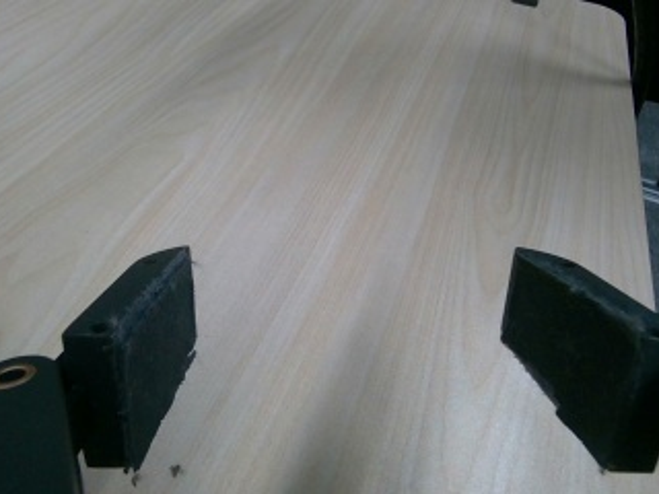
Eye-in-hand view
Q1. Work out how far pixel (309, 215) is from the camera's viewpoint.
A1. 21.2 cm.

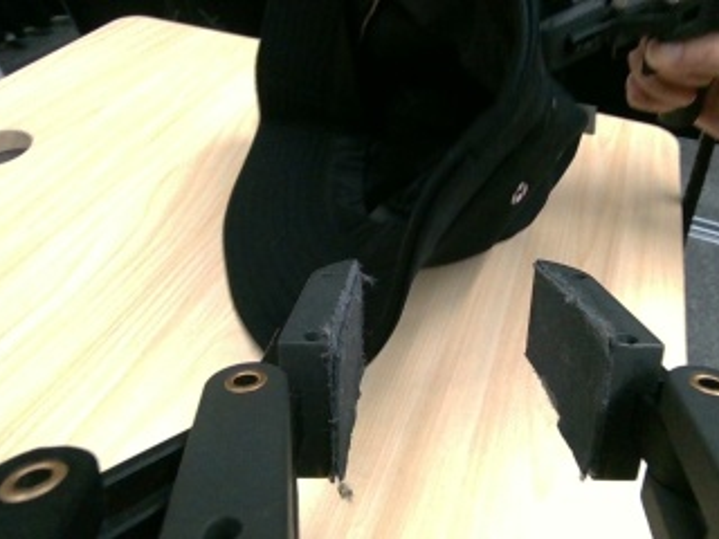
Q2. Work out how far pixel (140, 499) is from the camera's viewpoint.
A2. 6.3 cm.

